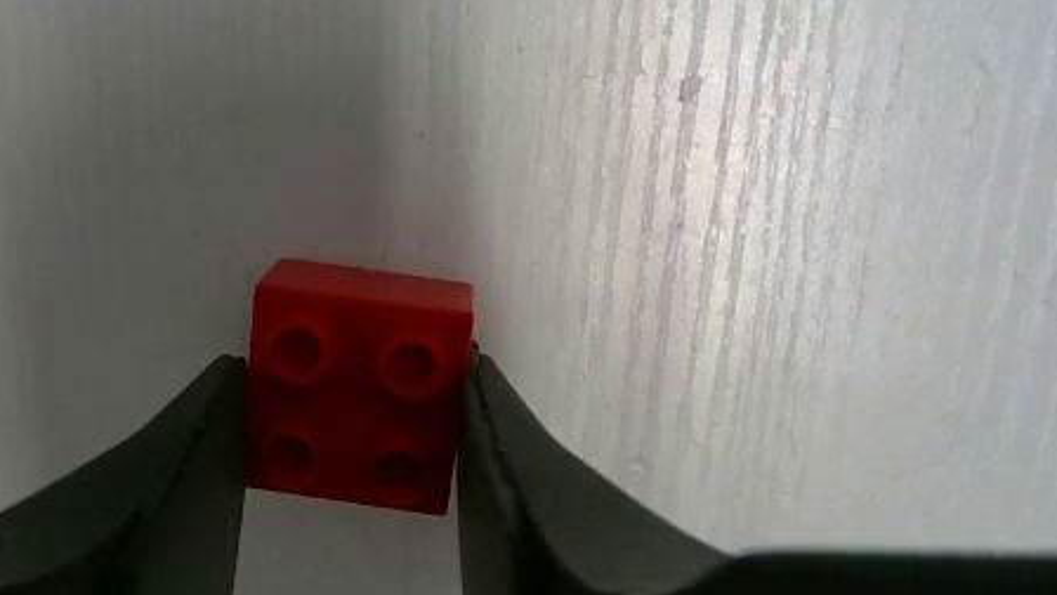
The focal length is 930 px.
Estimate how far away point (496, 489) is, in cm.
9.2
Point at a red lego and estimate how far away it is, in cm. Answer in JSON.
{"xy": [359, 355], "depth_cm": 13.4}
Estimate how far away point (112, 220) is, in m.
0.150
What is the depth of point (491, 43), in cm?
13.8
